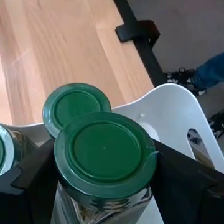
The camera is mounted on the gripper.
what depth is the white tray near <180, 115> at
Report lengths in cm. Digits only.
19.4

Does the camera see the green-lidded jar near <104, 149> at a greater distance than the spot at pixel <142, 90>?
no

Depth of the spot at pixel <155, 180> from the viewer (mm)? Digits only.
88

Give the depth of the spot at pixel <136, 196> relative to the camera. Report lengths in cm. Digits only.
8.0

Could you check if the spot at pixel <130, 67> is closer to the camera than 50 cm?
yes

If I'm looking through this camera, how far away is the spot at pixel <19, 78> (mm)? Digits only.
250

